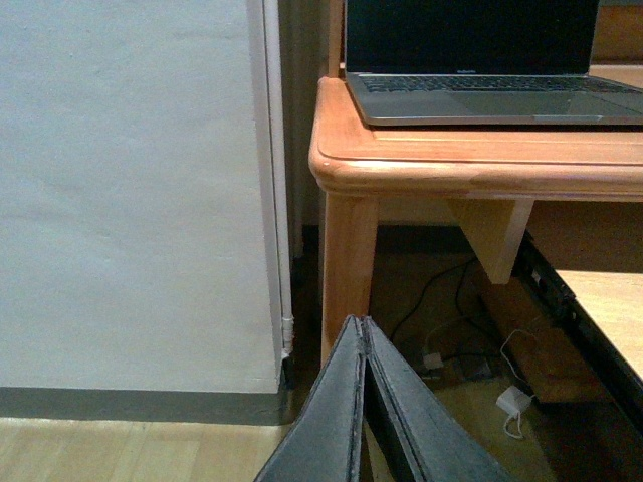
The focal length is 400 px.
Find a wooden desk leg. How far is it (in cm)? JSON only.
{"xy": [352, 216], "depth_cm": 29.3}
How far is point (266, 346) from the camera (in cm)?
79.6
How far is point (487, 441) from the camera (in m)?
0.897
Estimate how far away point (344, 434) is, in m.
0.064
